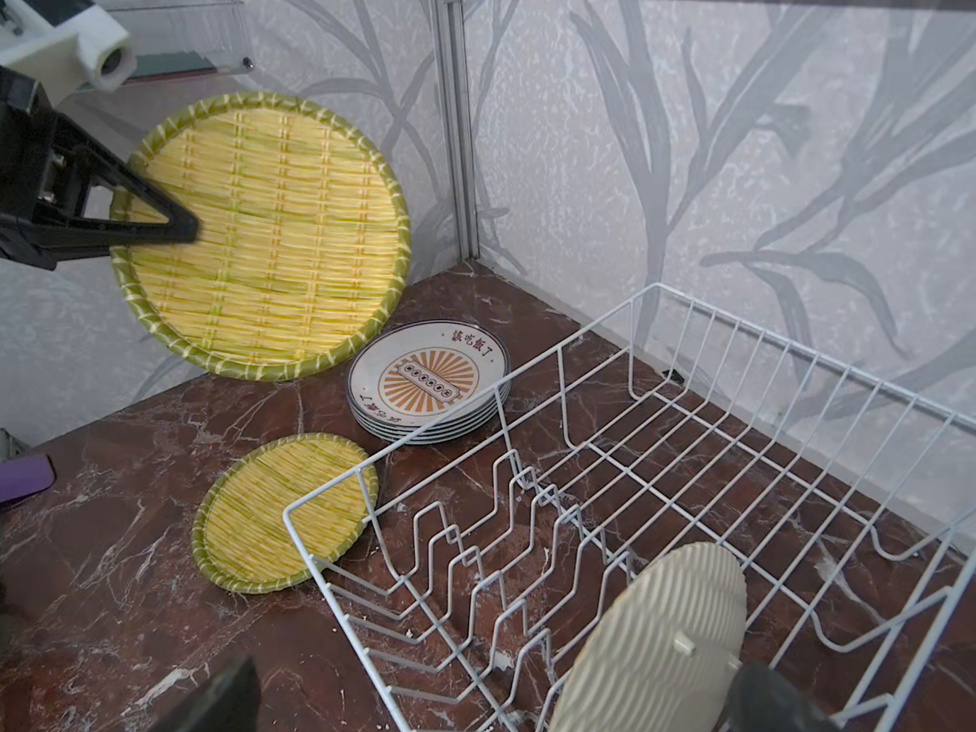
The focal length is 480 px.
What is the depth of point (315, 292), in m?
0.314
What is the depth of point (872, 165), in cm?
39.4
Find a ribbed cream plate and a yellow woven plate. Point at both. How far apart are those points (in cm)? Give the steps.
Ribbed cream plate: pixel (643, 695), depth ≈ 23.8 cm
Yellow woven plate: pixel (262, 300), depth ≈ 31.0 cm
Difference across the image ≈ 30.0 cm
Depth difference = 31.0 - 23.8 = 7.2 cm
Total distance = sqrt(difference across the image^2 + depth difference^2) = sqrt(30.0^2 + 7.2^2) = 30.9 cm
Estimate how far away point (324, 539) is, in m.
0.456
